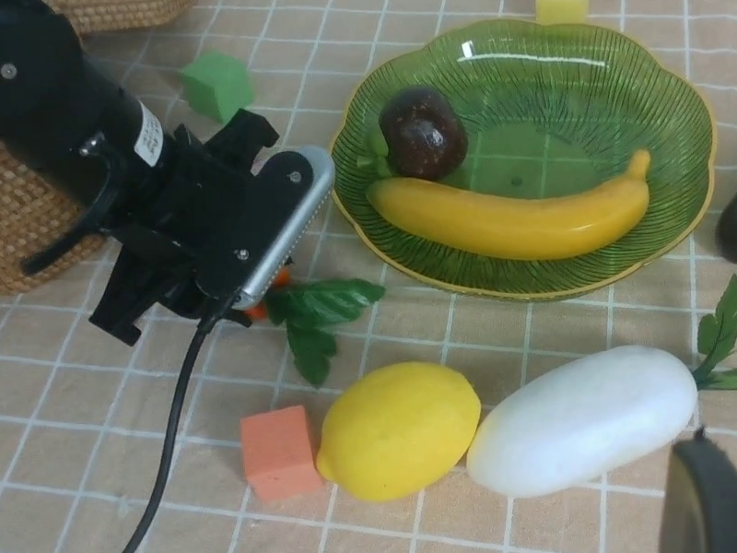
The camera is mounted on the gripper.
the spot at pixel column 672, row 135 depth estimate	55.2 cm.
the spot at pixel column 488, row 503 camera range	44.1 cm.
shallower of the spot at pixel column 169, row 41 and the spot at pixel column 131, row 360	The spot at pixel column 131, row 360.
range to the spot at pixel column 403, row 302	52.6 cm.
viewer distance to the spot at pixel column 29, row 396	52.3 cm.
